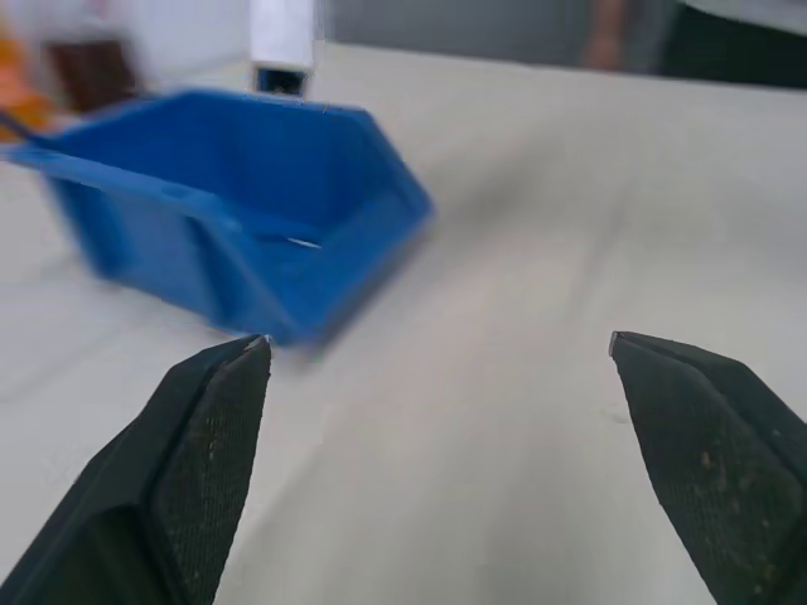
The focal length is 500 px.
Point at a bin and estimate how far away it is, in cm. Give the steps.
Position in the image: (189, 272)
Opposite edges: (52, 188), (411, 239)
Apparent size = sqrt((411 - 52)^2 + (239 - 188)^2) = 363 px
True size ≈ 17.2 cm
Depth = focal length * true size / apparent size = 500 * 17.2 / 363 = 23.7 cm
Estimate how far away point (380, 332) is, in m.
0.244
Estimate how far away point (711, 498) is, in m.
0.071
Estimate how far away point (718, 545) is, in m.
0.069
